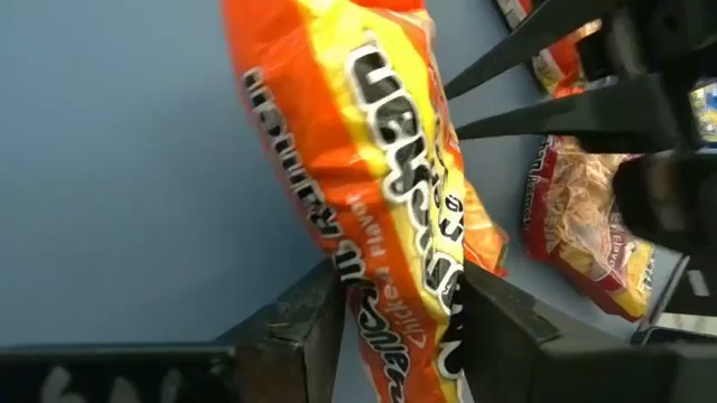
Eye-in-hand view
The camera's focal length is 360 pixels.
<question>What's the z-distance of the orange packet at (x=370, y=191) from the camera?</question>
<answer>6.8 cm</answer>
<question>Find the depth of the spot at pixel (x=424, y=93).</question>
<answer>7.7 cm</answer>
<question>What depth does the camera see the spot at pixel (x=562, y=269) at?</question>
<answer>21.3 cm</answer>
<question>Distance, the spot at pixel (x=562, y=269) to the orange packet at (x=370, y=191)?</question>
<answer>19.0 cm</answer>
<question>Tell me how far into the scene the spot at pixel (x=166, y=138) sits, measured from the camera.</question>
<answer>11.5 cm</answer>
<question>Estimate depth: the spot at pixel (x=375, y=305).</question>
<answer>8.0 cm</answer>
<question>Any idea how far the spot at pixel (x=318, y=311) is from the spot at pixel (x=551, y=163)?</question>
<answer>19.5 cm</answer>
<question>Depth of the spot at pixel (x=551, y=163) from the viewer?</question>
<answer>21.5 cm</answer>
